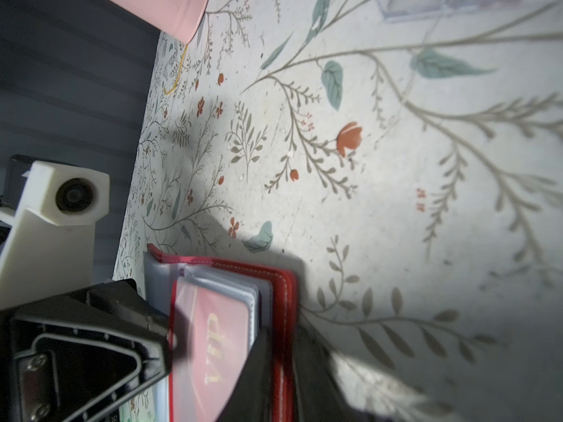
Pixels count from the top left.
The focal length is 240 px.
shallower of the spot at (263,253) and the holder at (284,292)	The holder at (284,292)
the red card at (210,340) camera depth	4.0in
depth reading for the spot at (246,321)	3.5in
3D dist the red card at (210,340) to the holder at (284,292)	1.6in
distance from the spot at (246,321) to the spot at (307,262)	1.3in
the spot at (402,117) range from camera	3.0in
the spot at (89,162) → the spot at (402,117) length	21.6in
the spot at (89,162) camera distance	17.6in
